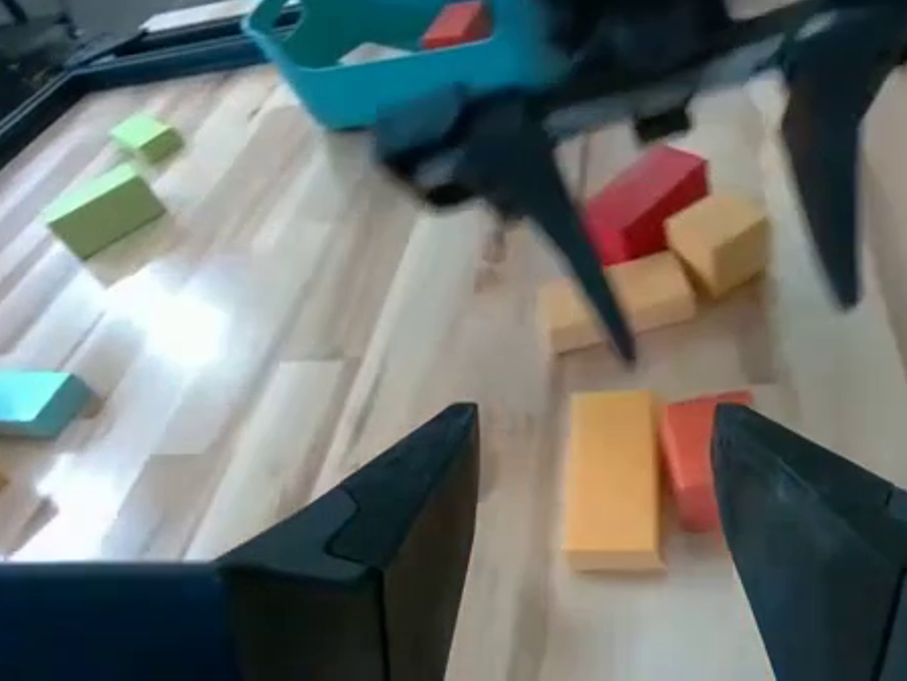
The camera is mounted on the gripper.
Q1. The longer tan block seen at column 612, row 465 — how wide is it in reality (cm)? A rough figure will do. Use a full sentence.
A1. The physical width of the longer tan block seen at column 612, row 465 comes out to 3 centimeters.

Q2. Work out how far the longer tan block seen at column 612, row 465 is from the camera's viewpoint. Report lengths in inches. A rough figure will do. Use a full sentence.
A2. From the lens, the longer tan block seen at column 612, row 465 is about 9 inches away.

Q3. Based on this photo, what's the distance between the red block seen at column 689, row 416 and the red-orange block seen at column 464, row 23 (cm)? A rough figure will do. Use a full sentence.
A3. In the real scene, the red block seen at column 689, row 416 and the red-orange block seen at column 464, row 23 are separated by 36 centimeters, point to point.

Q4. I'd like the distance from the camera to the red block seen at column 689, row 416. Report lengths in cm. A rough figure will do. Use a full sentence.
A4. The z-distance from the camera to the red block seen at column 689, row 416 is 21 centimeters.

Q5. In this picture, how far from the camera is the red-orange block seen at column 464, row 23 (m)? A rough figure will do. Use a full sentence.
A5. From the viewpoint of this photo, the red-orange block seen at column 464, row 23 is 0.46 meters away.

